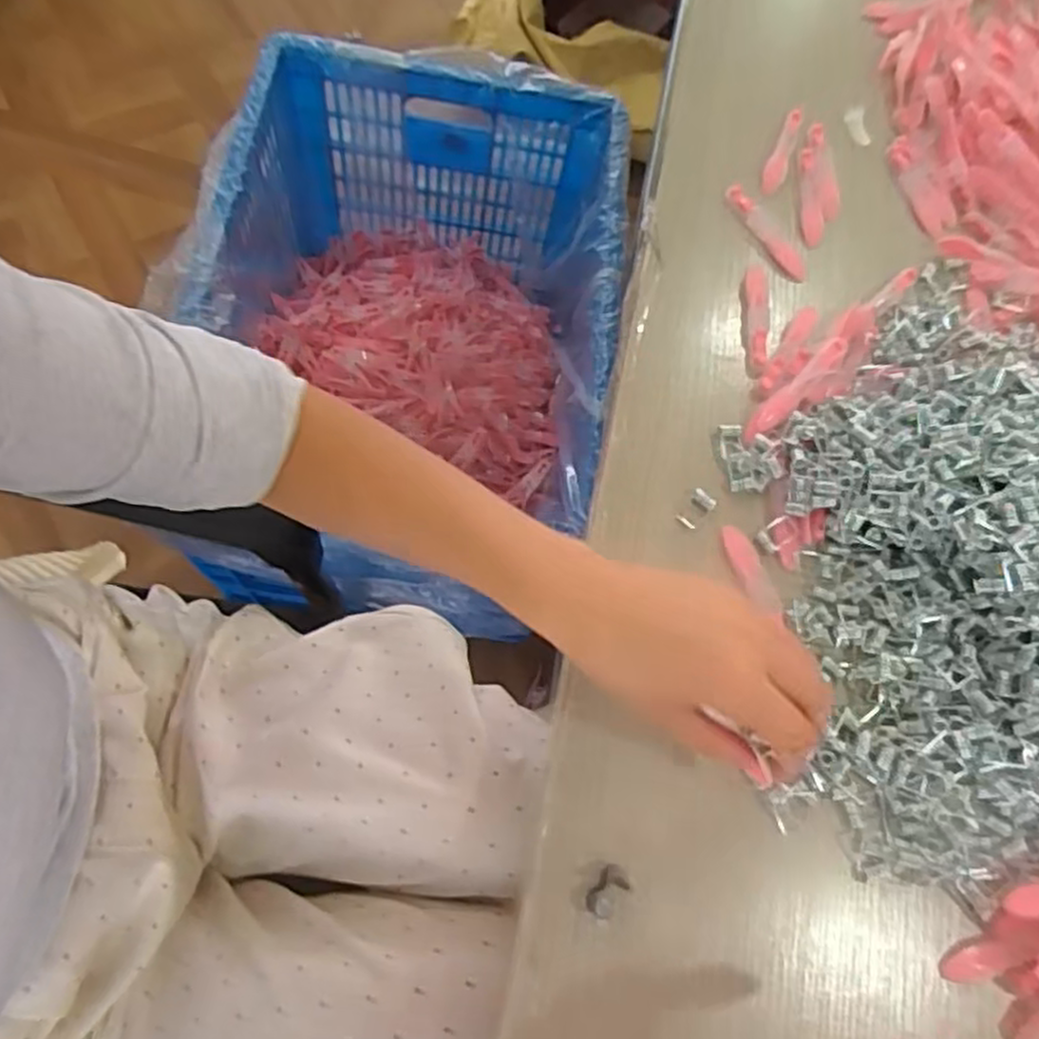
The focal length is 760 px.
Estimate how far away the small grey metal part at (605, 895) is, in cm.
34.9
